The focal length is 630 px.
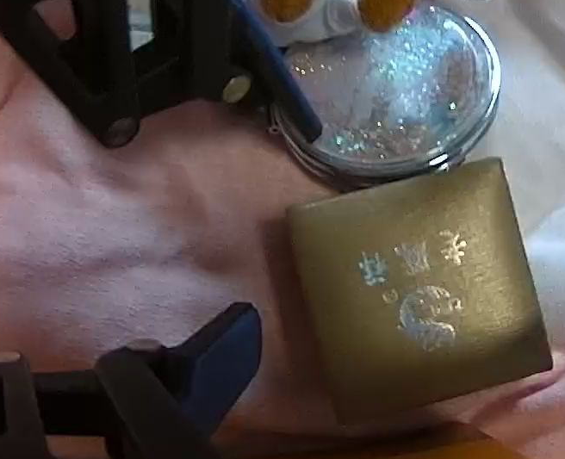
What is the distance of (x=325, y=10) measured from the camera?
166 millimetres

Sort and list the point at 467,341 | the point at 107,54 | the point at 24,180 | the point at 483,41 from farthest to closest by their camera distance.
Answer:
the point at 24,180, the point at 483,41, the point at 467,341, the point at 107,54

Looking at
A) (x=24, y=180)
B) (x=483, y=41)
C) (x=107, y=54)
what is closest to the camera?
(x=107, y=54)

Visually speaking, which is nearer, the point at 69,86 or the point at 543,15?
the point at 69,86

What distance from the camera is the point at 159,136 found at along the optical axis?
0.198 metres

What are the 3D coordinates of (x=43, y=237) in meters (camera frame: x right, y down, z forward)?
(-0.075, 0.004, 0.194)

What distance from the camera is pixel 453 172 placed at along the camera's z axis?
0.528 ft

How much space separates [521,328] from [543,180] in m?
0.065

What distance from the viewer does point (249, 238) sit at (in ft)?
0.644

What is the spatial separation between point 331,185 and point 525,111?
0.070m

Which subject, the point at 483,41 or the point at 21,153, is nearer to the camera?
the point at 483,41

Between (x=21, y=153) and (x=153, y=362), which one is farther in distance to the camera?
(x=21, y=153)

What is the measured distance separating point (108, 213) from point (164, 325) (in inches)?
1.47

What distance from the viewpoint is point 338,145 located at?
0.571 feet

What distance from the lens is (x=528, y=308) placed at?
0.156 meters

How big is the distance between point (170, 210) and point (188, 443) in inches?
4.91

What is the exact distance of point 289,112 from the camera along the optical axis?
0.521ft

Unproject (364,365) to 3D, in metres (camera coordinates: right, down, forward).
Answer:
(0.020, 0.034, 0.160)

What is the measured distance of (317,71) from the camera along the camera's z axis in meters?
0.178

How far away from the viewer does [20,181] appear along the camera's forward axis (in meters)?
0.199

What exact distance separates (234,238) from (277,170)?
0.025m

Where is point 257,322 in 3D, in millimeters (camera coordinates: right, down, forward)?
(-6, 20, 137)

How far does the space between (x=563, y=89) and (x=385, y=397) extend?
0.119m
